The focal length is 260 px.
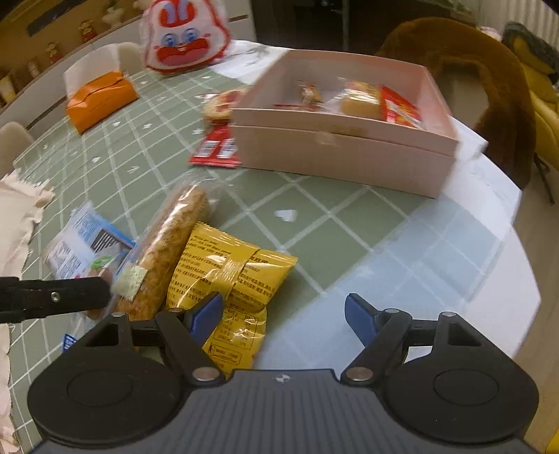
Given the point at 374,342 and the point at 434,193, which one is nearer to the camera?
the point at 374,342

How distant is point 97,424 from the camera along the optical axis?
32 millimetres

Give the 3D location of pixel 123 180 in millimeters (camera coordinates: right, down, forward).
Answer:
(-202, -72, 283)

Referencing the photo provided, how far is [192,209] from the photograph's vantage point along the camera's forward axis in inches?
7.87

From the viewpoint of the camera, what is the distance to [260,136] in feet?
0.72

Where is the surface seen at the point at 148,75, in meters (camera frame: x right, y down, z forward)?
(-0.359, -0.431, 0.535)

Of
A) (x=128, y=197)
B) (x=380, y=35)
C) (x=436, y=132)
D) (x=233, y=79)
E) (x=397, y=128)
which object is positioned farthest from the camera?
(x=380, y=35)

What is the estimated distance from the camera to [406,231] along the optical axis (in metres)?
0.20

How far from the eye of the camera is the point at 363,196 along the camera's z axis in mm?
227

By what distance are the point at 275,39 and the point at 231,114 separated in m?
2.77

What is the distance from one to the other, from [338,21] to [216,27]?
204.7 cm

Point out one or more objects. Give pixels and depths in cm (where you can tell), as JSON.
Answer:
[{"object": "brown chair", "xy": [489, 87]}, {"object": "pink box", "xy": [349, 153], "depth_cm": 21.0}, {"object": "red-white cartoon bag", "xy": [185, 35], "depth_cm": 41.6}, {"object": "orange tissue box", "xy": [101, 100], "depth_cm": 38.8}, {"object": "bread stick", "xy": [171, 244], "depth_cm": 18.2}, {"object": "yellow packet", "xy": [227, 278], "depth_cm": 15.0}]

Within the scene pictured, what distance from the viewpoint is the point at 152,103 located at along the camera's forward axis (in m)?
0.41

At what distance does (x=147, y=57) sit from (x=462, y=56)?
755 millimetres

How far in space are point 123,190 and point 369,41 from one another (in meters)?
2.33

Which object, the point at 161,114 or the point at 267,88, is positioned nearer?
the point at 267,88

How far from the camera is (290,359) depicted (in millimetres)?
158

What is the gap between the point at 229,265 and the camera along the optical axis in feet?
0.51
